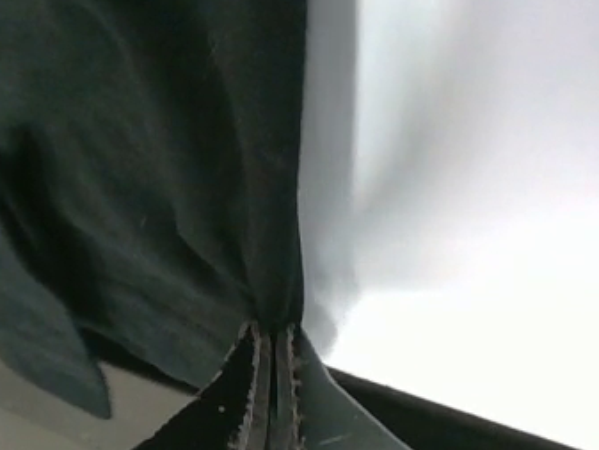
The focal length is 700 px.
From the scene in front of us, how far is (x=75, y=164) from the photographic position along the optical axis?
0.200m

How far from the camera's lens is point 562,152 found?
12.7 centimetres

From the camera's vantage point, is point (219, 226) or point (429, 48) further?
point (219, 226)

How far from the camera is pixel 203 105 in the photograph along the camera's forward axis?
16.8 cm

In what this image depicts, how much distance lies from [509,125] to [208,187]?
79 millimetres

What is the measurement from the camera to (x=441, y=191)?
0.470ft

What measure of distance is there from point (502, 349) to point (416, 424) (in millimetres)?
42

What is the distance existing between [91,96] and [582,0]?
123mm

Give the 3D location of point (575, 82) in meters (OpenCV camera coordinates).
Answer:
(0.046, -0.023, 0.119)

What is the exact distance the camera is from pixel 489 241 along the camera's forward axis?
0.474ft

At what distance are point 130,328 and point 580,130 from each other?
0.158 meters

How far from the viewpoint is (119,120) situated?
18.5cm

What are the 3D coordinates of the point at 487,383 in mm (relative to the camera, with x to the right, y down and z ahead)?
(46, 39, 168)

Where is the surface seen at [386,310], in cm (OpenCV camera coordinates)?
(2.1, 2.1, 17.0)

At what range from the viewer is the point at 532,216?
0.136 metres

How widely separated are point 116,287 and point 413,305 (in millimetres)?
106

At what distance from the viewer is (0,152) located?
0.213m

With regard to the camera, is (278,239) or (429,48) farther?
(278,239)

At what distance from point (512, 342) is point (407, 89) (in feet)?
0.208

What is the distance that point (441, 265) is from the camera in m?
0.154

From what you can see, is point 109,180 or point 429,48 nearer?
point 429,48
